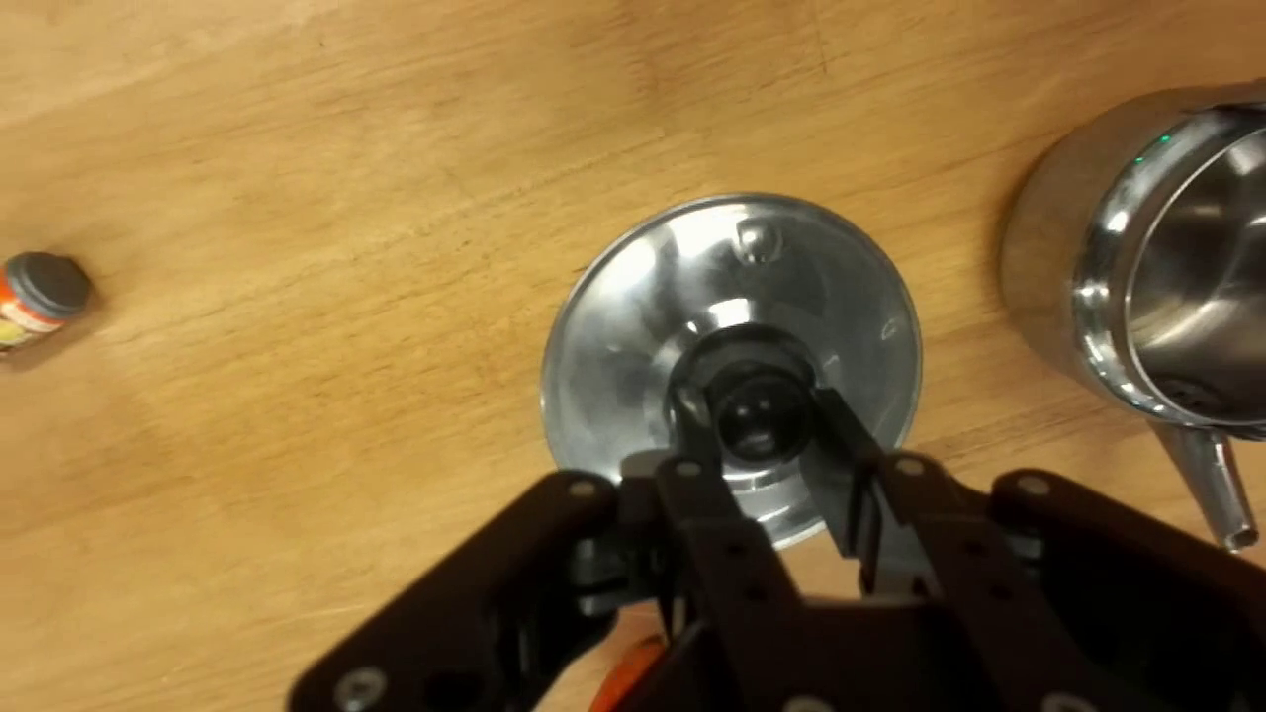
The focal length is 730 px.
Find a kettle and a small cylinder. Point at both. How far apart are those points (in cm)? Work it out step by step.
Kettle: at (1069, 258), depth ≈ 24.0 cm
Small cylinder: at (45, 288), depth ≈ 27.6 cm
Gap in the image plane ≈ 36.8 cm
Depth gap = 27.6 - 24.0 = 3.6 cm
Distance = √(gap in the image plane² + depth gap²) = √(36.8² + 3.6²) = 37.0 cm
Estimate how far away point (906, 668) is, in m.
0.085
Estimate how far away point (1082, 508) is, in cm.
11.5
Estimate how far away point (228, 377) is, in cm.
30.6
